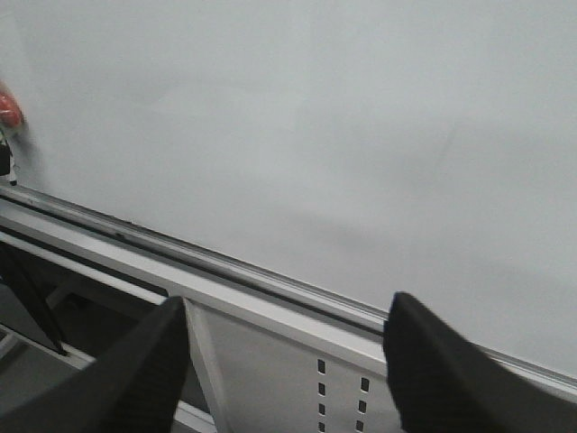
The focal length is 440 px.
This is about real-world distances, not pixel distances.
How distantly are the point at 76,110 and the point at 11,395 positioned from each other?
1166 millimetres

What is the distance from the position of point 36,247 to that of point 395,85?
1.547 feet

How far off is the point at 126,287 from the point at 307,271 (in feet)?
0.80

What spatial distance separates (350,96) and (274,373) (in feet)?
1.06

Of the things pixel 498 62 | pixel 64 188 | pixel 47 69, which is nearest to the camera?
pixel 498 62

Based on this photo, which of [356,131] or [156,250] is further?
[156,250]

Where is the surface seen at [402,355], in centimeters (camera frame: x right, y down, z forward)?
(2.5, 3.4, 10.2)

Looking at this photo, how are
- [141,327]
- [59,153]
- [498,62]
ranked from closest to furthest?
[141,327] < [498,62] < [59,153]

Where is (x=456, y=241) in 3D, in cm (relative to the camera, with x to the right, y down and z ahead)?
(8.5, 1.8, 22.8)

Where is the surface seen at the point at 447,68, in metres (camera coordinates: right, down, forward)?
(0.062, -0.056, 0.178)

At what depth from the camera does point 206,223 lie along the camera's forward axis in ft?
1.03

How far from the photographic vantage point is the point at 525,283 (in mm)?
227

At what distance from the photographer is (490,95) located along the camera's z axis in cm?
17.7

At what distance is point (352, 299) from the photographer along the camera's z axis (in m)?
0.29

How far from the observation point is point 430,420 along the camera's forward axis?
8.8 cm

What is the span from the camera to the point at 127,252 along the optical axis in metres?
0.41

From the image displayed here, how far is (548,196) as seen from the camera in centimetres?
19.3

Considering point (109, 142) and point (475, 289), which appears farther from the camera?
point (109, 142)

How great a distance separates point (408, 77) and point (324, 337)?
0.22 metres

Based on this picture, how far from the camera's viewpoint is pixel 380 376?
0.36m

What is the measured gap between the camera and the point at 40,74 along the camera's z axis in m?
0.29

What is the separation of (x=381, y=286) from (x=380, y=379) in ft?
0.42

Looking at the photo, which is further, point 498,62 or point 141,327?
point 498,62
